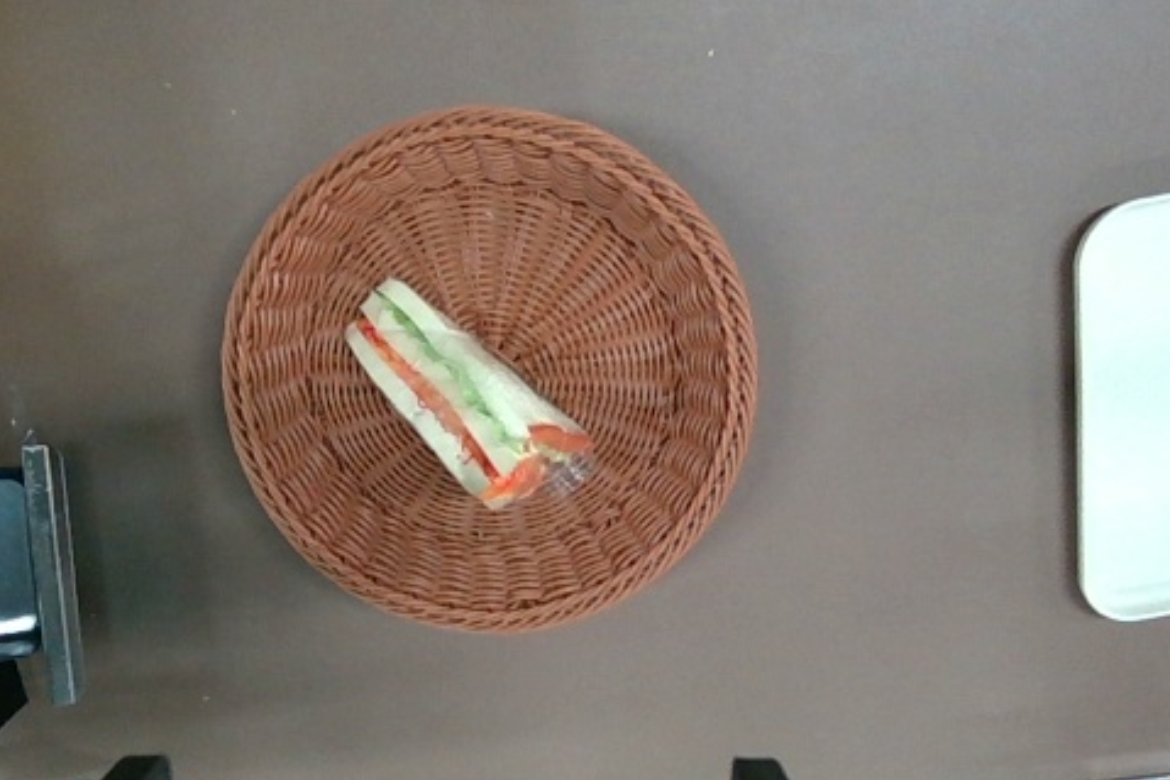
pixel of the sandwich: x=465, y=397
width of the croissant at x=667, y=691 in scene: not visible
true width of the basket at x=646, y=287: 29.2 cm
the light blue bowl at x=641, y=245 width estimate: no light blue bowl in this image
